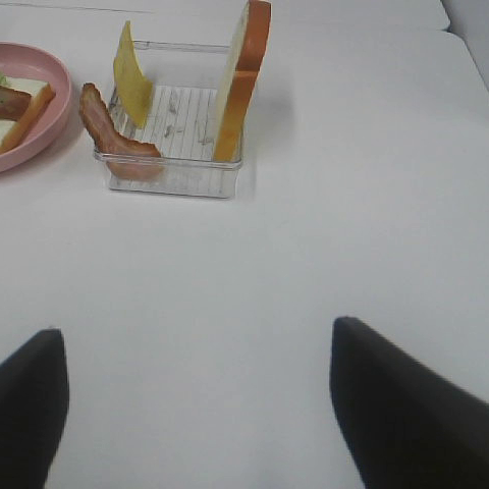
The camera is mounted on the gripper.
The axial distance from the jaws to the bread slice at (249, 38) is 34 cm.
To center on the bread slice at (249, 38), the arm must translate right.
